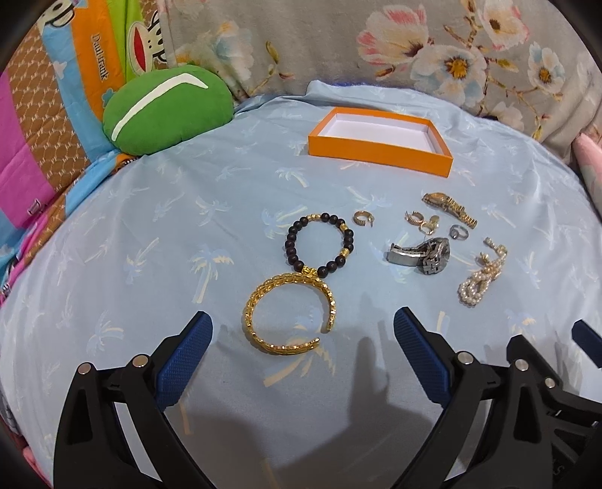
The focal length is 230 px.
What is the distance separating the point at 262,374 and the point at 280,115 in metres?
0.50

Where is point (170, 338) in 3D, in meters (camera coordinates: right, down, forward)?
(-0.056, 0.041, 0.082)

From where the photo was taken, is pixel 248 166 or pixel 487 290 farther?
pixel 248 166

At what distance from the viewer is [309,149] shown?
314 mm

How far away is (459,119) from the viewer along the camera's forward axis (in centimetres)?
37.6

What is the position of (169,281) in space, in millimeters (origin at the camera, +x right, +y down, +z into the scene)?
(-110, 31, 169)

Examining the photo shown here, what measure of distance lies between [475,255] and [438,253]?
0.06 metres

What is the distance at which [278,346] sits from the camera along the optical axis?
127mm

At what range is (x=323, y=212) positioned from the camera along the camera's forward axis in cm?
22.0

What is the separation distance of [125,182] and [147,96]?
250 millimetres

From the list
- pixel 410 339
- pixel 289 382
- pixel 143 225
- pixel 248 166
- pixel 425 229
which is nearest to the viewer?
pixel 410 339

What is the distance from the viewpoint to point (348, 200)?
0.23m

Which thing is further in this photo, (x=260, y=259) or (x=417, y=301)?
(x=260, y=259)

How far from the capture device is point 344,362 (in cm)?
12.1

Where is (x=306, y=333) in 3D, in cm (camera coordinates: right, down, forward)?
(0.4, 5.5, 13.7)

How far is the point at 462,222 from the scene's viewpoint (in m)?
0.20

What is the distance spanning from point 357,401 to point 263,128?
445mm

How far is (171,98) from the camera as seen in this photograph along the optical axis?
0.41m

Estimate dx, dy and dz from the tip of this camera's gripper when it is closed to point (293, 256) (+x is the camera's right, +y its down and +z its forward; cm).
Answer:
(-0.6, -2.6, 4.4)

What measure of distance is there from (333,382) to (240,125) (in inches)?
19.13

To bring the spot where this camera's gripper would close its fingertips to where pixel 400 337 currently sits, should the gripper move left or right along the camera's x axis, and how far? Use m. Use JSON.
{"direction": "right", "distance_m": 0.050}

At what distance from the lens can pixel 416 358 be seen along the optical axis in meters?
0.08

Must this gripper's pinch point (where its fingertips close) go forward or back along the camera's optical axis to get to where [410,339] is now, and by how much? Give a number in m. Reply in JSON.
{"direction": "back", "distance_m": 0.040}

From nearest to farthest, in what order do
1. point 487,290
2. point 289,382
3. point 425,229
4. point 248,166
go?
point 289,382 < point 487,290 < point 425,229 < point 248,166

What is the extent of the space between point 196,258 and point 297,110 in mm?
433

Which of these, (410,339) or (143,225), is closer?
(410,339)

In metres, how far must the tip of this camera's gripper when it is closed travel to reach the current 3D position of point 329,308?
0.03
